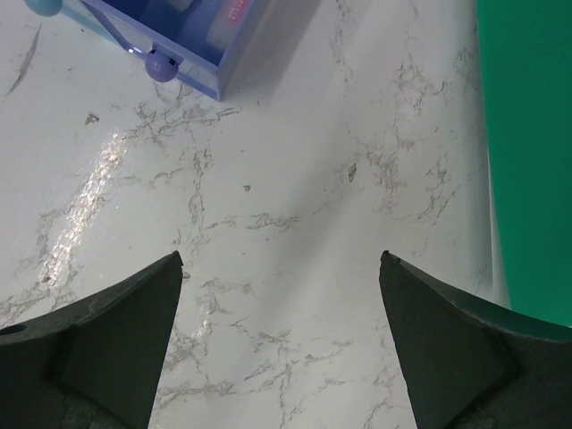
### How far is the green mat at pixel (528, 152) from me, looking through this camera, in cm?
24.1 centimetres.

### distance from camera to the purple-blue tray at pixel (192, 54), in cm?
17.5 centimetres.

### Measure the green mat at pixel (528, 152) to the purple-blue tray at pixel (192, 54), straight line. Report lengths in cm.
22.9 centimetres.

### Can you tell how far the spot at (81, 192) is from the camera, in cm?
24.8 centimetres.

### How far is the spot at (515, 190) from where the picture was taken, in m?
0.242 metres.

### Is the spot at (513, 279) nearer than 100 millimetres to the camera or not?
No.

